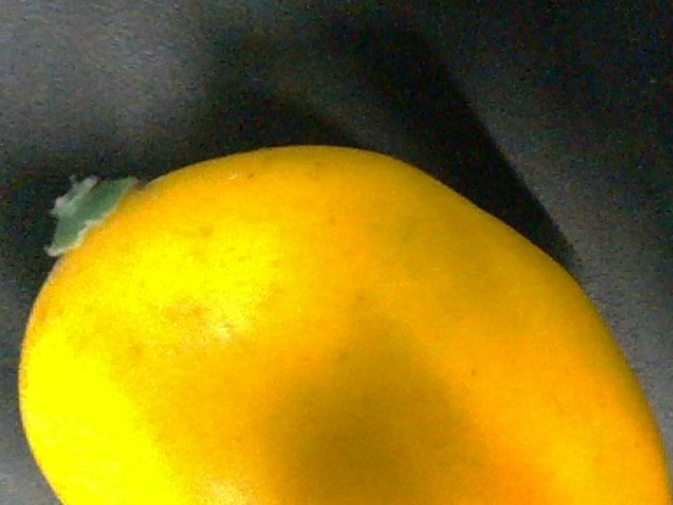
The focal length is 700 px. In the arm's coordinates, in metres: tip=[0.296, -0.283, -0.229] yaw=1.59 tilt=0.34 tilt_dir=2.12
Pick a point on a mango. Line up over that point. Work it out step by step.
Mango: pixel (363, 456)
Where the gripper would land: (455, 445)
Gap right in the image ~ -0.020 m
Gap up in the image ~ 0.017 m
Image right, in the arm's axes = (cos(yaw), sin(yaw)) = (cos(1.59), sin(1.59)) = (-0.019, 1.000)
Image up, in the arm's axes = (-sin(yaw), cos(yaw)) = (-1.000, -0.019)
Move = gap right * image right + gap up * image up = -0.020 * (-0.019, 1.000) + 0.017 * (-1.000, -0.019) = (-0.017, -0.020) m
New position = tip + move = (0.296, -0.283) + (-0.017, -0.020) = (0.279, -0.303) m
Length of the move = sqrt((-0.017)**2 + (-0.020)**2) = 0.026 m
Lined up to begin with (within 0.02 m)? 0.026 >= 0.02, so no
